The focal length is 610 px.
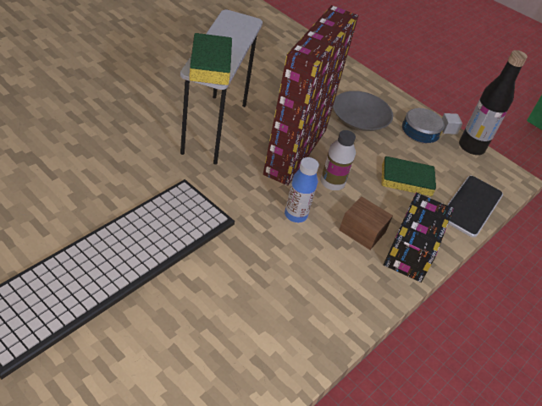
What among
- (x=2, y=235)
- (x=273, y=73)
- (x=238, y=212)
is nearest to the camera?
(x=2, y=235)

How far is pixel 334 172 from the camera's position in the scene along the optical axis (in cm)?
113.7

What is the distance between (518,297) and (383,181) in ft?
3.631

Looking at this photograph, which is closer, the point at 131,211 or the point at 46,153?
the point at 131,211

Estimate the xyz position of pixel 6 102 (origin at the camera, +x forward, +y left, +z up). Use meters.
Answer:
(1.196, 0.515, 0.195)

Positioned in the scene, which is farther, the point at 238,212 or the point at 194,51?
the point at 238,212

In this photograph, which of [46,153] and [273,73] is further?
[273,73]

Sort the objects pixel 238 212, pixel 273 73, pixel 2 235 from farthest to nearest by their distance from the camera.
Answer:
1. pixel 273 73
2. pixel 238 212
3. pixel 2 235

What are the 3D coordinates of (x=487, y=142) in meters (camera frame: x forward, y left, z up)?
(1.287, -0.453, 0.127)

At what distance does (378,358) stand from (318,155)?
2.695 ft

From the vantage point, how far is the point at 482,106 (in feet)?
4.065

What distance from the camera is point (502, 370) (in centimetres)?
183.7

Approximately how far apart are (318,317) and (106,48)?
0.797 m

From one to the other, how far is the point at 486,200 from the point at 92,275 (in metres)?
0.752

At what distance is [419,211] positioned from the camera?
105.6cm

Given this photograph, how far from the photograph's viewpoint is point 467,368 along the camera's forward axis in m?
1.822

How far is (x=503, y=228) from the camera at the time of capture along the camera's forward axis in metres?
2.258

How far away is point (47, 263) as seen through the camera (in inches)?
36.79

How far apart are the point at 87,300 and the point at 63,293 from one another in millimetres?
37

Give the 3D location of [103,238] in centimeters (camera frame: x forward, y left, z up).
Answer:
(98.5, 26.8, -5.6)

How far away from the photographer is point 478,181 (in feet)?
4.062

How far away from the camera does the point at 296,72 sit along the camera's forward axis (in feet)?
3.241

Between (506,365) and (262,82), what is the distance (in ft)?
3.790
